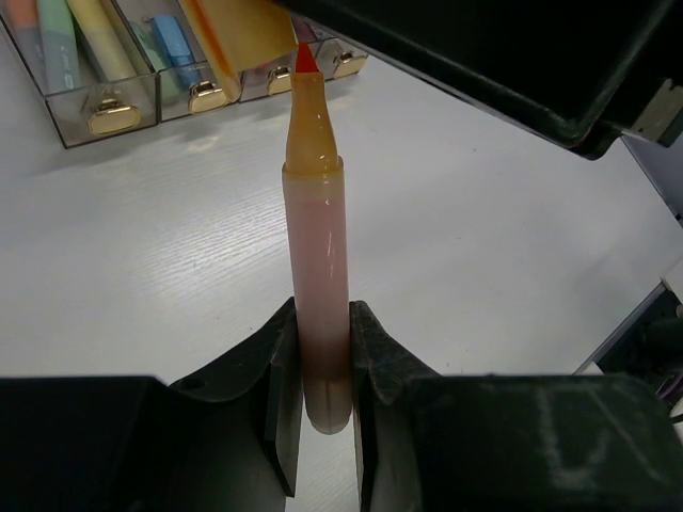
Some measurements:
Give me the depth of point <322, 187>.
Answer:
Roughly 9.2 centimetres
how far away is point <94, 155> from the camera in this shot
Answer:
Roughly 33.8 centimetres
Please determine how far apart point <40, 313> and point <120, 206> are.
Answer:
Roughly 9.7 centimetres
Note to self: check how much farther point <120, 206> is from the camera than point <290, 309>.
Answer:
Roughly 21.0 centimetres
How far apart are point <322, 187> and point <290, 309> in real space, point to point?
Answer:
Roughly 4.5 centimetres
